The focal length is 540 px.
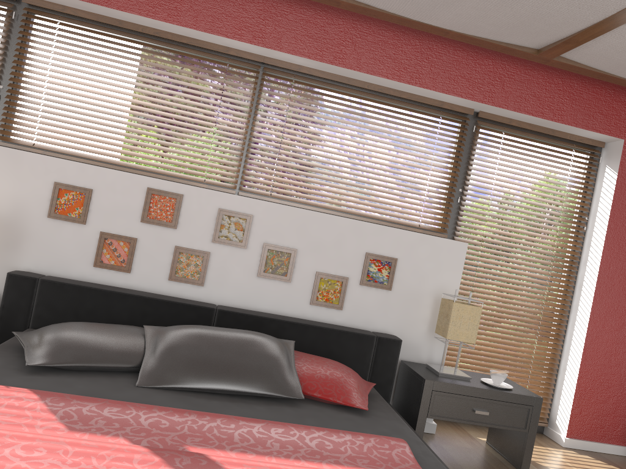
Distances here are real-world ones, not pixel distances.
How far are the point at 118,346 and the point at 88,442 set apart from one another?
875mm

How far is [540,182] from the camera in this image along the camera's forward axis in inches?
150

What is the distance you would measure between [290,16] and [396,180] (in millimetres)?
1233

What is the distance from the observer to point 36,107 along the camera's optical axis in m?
3.21

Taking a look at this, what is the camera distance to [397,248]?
3297 millimetres

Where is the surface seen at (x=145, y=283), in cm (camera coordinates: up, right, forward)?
(-27, -95, 306)

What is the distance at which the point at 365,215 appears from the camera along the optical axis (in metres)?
3.54

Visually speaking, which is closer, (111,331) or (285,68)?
(111,331)

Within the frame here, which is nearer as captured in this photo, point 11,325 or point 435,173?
point 11,325

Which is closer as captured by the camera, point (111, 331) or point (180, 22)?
point (111, 331)

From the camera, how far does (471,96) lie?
11.3ft

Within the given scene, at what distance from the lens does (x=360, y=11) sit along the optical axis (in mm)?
3088

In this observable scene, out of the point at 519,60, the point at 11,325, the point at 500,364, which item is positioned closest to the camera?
the point at 11,325

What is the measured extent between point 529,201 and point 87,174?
2.84 metres

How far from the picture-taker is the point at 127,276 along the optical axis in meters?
3.04

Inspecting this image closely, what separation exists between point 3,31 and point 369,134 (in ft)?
7.49

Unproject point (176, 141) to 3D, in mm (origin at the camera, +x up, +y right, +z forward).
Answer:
(580, -855, 3393)

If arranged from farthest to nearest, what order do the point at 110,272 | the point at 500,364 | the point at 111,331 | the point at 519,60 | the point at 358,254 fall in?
the point at 500,364 → the point at 519,60 → the point at 358,254 → the point at 110,272 → the point at 111,331

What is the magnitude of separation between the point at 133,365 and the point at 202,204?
3.50 feet

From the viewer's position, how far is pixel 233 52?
3.35 m

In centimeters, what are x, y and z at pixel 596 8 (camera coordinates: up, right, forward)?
(106, 133, 253)

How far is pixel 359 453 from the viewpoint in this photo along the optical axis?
1.89 metres

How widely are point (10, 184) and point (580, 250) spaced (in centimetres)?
364
